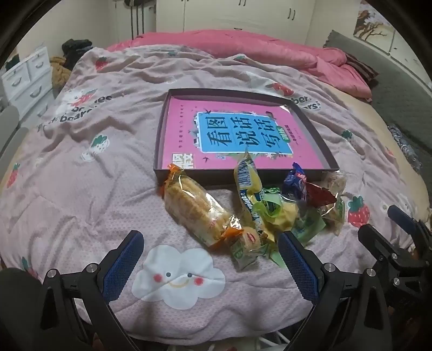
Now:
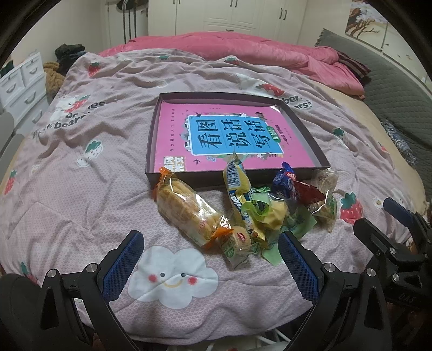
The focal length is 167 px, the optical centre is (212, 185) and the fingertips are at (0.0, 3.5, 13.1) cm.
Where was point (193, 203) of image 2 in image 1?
[203, 202]
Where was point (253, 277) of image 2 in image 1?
[260, 278]
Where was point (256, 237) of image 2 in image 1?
[266, 238]
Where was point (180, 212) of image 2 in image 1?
[189, 210]
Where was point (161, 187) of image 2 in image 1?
[169, 184]
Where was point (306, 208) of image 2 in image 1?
[316, 211]
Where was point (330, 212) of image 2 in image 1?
[339, 215]
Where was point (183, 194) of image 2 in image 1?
[193, 193]
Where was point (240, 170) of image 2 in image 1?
[252, 169]
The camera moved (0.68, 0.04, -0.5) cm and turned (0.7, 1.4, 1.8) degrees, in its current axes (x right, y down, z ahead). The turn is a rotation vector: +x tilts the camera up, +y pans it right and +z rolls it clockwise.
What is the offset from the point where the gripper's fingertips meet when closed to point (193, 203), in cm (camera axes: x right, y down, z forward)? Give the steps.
In image 1: (203, 202)
Lens distortion: small
Without the rotation = (203, 202) rotated by (-0.7, -1.4, -1.8) degrees = (199, 204)
Disparity in x = 199 − 193 = 6 px, too small to triangulate
Depth by eye ≈ 17.2 cm
Right of the camera = (x − centre x) × depth ÷ focal length = (193 − 212) × 17.2 ÷ 167 = -2.0 cm
Down from the camera = (y − centre y) × depth ÷ focal length = (203 − 185) × 17.2 ÷ 167 = 1.9 cm
Offset = (right, down, depth) − fingertips = (-2.0, 1.9, 17.2) − (0.0, 3.5, 13.1) = (-2.0, -1.6, 4.1) cm
Is that point where the fingertips would close? no
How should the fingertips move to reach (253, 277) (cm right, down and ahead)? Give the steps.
In image 1: (260, 278)
Lens distortion: too large to triangulate
Depth by eye ≈ 16.8 cm
Right of the camera ≈ 4.7 cm
Down from the camera ≈ 10.7 cm
Offset = (right, down, depth) − fingertips = (4.7, 10.7, 16.8) − (0.0, 3.5, 13.1) = (4.7, 7.2, 3.7) cm
Is that point where the fingertips would close? no
